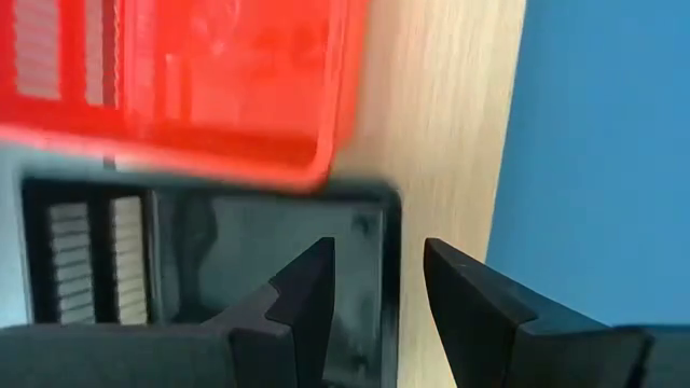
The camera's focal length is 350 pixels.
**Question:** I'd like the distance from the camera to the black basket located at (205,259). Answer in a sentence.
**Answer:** It's about 17.5 centimeters away.

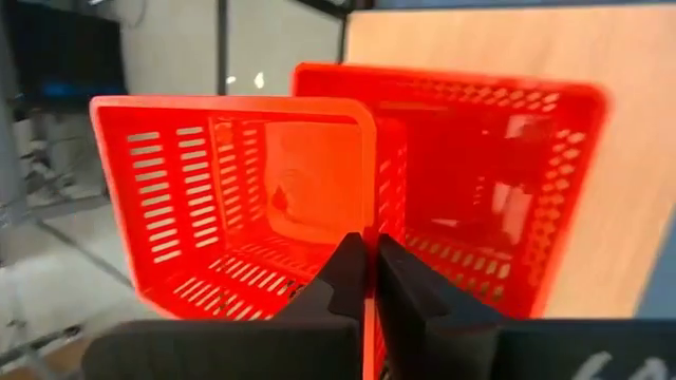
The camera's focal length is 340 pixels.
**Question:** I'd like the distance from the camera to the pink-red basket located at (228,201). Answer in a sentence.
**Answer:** It's about 20.7 centimeters away.

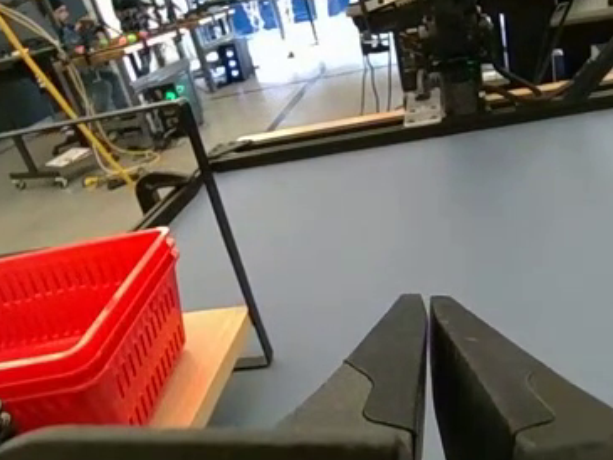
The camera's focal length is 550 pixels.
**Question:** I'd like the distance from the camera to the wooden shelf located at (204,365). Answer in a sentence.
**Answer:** It's about 31.9 centimeters away.

